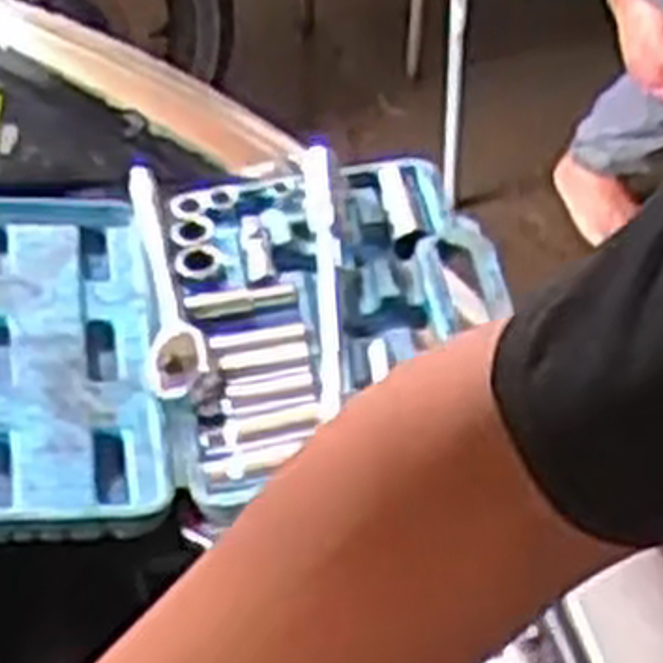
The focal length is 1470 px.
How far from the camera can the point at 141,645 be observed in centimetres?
47.6

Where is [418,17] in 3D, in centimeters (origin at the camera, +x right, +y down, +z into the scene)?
(15.7, -56.3, 264.6)

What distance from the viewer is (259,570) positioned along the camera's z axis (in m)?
0.459

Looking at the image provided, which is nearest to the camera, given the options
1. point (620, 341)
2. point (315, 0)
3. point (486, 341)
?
point (620, 341)

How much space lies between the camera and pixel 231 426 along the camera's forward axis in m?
0.800

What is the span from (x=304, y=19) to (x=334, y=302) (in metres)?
2.054

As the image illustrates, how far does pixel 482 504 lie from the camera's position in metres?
0.438

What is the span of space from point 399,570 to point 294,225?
1.566 ft

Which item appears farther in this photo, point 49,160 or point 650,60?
point 650,60

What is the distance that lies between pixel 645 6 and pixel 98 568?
54.75 inches

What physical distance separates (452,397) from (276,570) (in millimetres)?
78

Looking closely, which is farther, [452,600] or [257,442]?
[257,442]

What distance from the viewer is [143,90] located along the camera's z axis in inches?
40.80

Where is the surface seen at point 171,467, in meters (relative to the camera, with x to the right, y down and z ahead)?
(-0.084, 0.071, 0.782)

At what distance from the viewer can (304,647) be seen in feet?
1.492

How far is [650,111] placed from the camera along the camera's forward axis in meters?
2.053

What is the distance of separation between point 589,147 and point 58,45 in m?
1.294

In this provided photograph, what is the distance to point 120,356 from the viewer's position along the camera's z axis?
0.839 meters

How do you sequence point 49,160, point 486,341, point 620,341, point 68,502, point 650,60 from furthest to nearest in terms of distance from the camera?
1. point 650,60
2. point 49,160
3. point 68,502
4. point 486,341
5. point 620,341

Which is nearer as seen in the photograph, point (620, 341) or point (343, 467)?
point (620, 341)

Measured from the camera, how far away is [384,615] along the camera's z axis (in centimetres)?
45.2

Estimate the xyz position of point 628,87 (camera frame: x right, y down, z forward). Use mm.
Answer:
(429, -353, 2109)

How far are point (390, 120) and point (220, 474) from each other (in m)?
1.947
